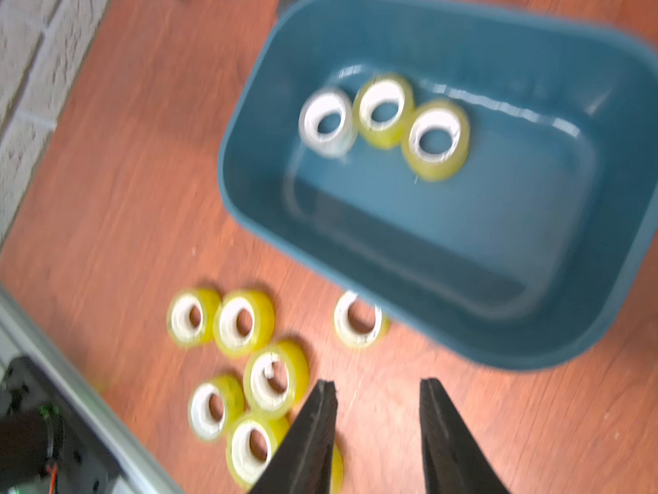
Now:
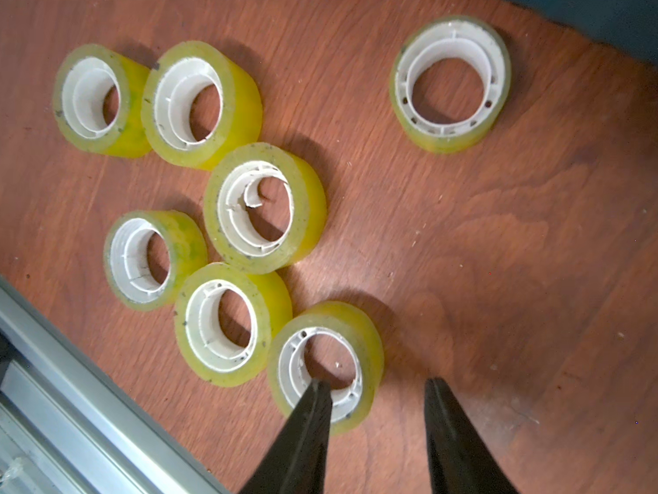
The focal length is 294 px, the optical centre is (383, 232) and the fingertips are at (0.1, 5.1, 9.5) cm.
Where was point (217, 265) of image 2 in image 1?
[250, 414]
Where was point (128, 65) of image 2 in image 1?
[206, 298]
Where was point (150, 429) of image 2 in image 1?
out of view
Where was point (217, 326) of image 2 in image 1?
[249, 451]
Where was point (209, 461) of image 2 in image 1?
out of view
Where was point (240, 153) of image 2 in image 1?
[262, 350]
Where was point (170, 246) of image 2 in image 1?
[224, 402]
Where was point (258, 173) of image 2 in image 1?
[271, 359]
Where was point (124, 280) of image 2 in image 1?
[197, 423]
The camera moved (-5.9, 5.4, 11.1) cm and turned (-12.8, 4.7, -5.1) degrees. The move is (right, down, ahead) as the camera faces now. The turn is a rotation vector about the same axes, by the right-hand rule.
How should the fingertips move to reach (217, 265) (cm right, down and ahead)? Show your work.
Same point in image 1: (250, 414)
Lens distortion: small, but non-square pixels can throw off triangulation
Depth ≈ 12.3 cm
Right of the camera = (x − centre x) × depth ÷ focal length = (217 − 383) × 12.3 ÷ 294 = -6.9 cm
Down from the camera = (y − centre y) × depth ÷ focal length = (265 − 232) × 12.3 ÷ 294 = 1.4 cm
From the fingertips = (right, down, depth) − fingertips = (-6.9, 1.4, 12.3) − (0.1, 5.1, 9.5) = (-7.0, -3.7, 2.8) cm
Would the fingertips close on that exact spot? no
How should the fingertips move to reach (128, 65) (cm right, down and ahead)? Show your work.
Same point in image 1: (206, 298)
Lens distortion: small, but non-square pixels can throw off triangulation
Depth ≈ 13.3 cm
Right of the camera ≈ -11.6 cm
Down from the camera ≈ -7.1 cm
From the fingertips = (right, down, depth) − fingertips = (-11.6, -7.1, 13.3) − (0.1, 5.1, 9.5) = (-11.7, -12.2, 3.8) cm
Would the fingertips close on that exact spot? no
